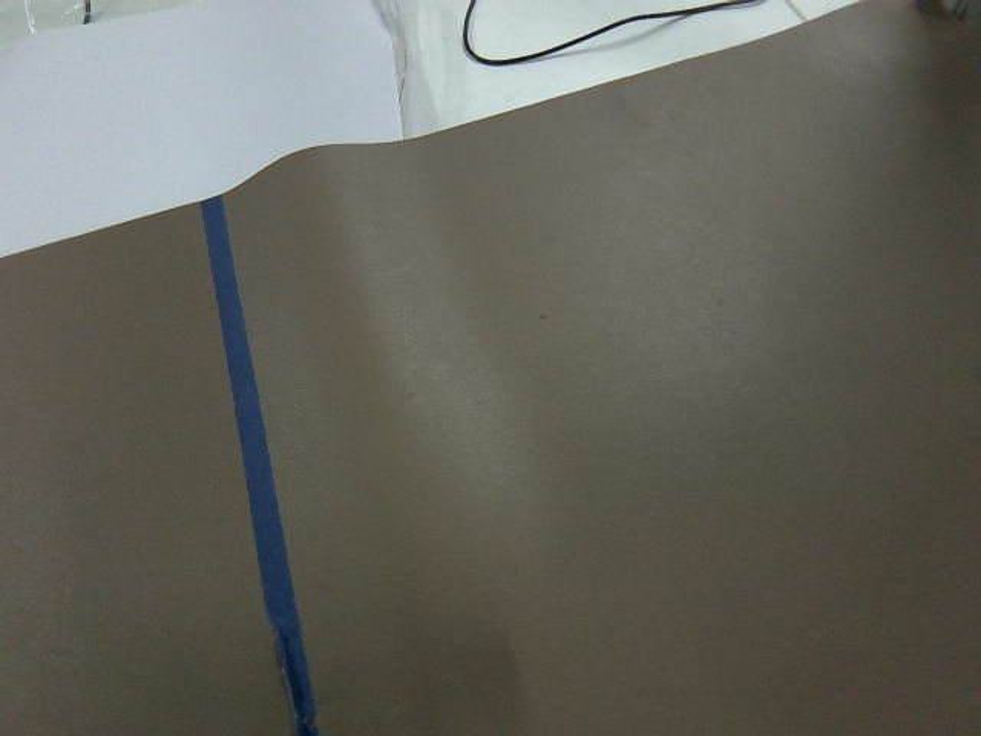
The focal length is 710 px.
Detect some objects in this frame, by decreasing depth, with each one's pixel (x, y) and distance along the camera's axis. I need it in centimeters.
white paper sheet: [439, 91]; 50.9 cm
white paper sheet: [120, 120]; 49.8 cm
blue tape strip: [281, 606]; 23.9 cm

